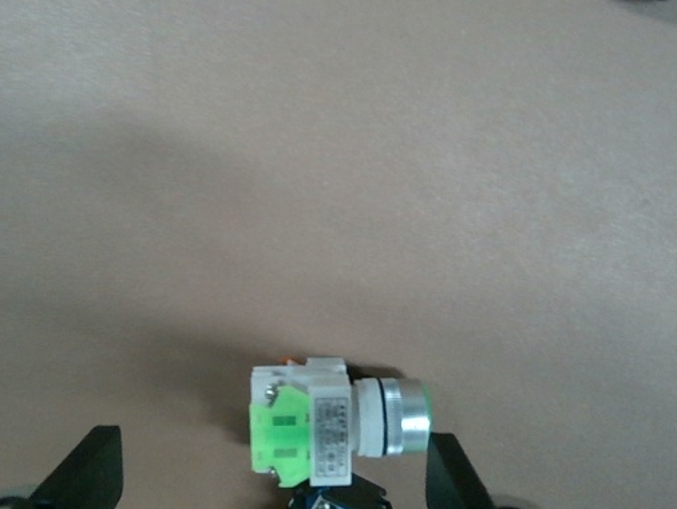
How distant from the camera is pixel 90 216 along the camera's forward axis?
18.2cm

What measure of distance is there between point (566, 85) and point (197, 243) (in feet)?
0.470

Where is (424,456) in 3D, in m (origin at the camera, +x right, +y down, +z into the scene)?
(0.034, 0.079, 0.204)

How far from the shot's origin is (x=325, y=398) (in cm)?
16.3

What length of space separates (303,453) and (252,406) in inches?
0.88

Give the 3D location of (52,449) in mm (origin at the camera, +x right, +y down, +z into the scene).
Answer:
(-112, 76, 194)

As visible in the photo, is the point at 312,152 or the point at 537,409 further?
the point at 537,409

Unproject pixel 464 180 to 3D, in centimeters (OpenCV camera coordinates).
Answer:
(4.5, -2.7, 19.1)

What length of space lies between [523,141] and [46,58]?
0.558 ft

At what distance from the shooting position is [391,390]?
0.175 meters

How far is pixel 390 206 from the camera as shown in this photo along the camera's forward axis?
190mm

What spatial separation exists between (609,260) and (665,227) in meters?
0.024

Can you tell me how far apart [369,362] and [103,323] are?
0.101 metres

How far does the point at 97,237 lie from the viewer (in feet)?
0.602

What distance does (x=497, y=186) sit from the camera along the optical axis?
0.192 metres

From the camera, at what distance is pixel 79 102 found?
6.94 inches

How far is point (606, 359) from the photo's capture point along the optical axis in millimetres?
205

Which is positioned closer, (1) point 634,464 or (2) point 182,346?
(2) point 182,346

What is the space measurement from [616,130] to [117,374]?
20.5 centimetres

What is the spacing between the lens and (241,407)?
0.197 metres

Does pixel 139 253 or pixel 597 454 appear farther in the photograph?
pixel 597 454
